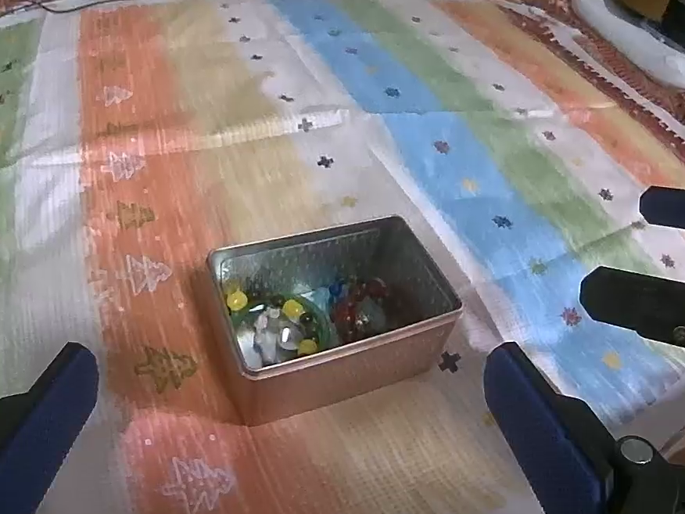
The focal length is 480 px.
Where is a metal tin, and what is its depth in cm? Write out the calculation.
Position in the image: (379, 248)
Edge pixels: (317, 231), (356, 395)
Size in pixels = √((356 - 317)² + (395 - 231)²) = 169 px
Actual size ≈ 11.1 cm
Distance = focal length · actual size / size in pixels = 480 · 11.1 / 169 = 31.5 cm
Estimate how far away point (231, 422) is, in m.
0.275
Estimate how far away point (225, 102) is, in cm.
52.4
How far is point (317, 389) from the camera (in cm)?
27.0
